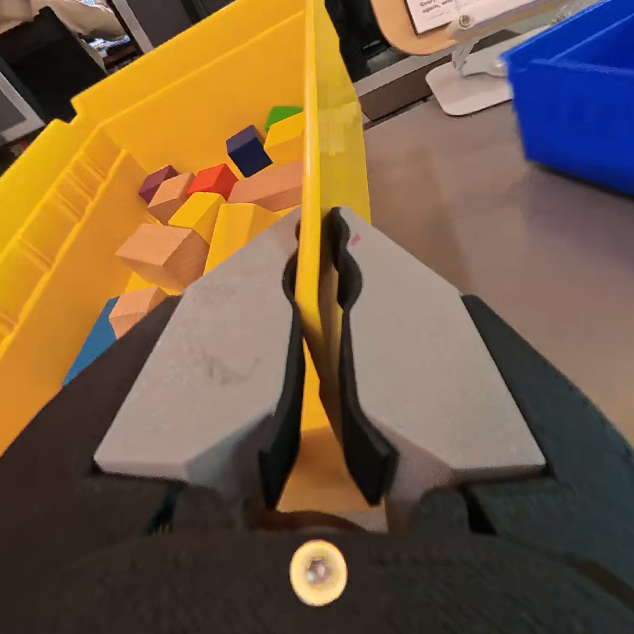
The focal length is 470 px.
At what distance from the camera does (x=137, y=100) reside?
332 millimetres

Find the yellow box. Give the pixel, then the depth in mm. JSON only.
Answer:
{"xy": [7, 280], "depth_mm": 246}

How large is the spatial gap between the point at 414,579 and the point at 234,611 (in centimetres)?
1.9

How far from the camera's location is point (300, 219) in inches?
4.64

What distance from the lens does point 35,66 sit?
1.703m

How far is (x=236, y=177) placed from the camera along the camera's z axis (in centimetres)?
36.3

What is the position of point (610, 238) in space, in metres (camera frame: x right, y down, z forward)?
(0.225, -0.064, 0.347)

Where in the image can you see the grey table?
(550, 352)

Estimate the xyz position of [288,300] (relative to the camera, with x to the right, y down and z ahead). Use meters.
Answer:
(-0.006, -0.005, 0.100)

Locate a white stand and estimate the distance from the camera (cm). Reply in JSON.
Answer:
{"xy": [473, 90], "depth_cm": 55.4}

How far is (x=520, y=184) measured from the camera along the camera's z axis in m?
0.421

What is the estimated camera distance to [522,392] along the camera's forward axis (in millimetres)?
77

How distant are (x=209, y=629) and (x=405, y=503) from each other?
36 millimetres

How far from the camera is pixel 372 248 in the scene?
10.7 centimetres

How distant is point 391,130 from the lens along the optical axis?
22.77 inches
